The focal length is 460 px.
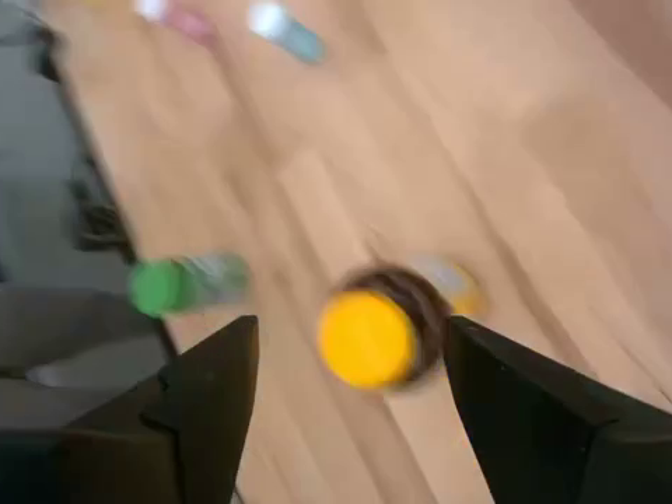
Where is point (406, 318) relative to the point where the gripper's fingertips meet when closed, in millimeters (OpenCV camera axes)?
(30, 13, 117)

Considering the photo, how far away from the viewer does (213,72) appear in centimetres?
43.3

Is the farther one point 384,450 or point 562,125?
point 384,450

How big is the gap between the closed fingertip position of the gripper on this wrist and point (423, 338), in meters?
0.128

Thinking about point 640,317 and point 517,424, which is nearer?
point 517,424

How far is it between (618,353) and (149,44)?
50.4cm

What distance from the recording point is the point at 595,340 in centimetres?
30.1

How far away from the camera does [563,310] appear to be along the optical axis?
0.308 meters

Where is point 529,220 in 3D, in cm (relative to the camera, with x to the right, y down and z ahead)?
(13.1, -2.1, 31.5)

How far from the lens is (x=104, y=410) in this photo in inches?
2.40

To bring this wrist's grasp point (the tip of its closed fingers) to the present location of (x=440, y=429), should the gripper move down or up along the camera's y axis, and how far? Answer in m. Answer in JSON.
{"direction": "down", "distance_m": 0.116}

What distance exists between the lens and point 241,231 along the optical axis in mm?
427

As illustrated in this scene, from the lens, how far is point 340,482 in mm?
391

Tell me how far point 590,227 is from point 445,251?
0.306 feet

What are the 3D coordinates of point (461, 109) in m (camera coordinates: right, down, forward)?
(0.089, -0.102, 0.332)

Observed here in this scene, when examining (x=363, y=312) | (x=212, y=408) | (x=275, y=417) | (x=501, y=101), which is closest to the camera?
(x=212, y=408)

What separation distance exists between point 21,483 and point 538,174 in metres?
0.327

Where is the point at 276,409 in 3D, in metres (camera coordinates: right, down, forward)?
(-0.056, 0.147, 0.419)

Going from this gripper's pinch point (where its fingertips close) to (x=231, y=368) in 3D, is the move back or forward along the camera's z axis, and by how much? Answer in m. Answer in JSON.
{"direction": "back", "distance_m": 0.029}

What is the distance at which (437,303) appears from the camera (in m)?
0.244

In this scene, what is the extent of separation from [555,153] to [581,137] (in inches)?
0.68

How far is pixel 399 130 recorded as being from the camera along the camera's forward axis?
1.160 feet

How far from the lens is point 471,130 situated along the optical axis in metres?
0.329

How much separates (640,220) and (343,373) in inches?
8.18

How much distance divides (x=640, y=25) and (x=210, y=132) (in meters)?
0.343

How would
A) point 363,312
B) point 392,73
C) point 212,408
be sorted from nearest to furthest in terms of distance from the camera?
point 212,408 < point 363,312 < point 392,73

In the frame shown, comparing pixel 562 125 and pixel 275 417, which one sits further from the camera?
pixel 275 417
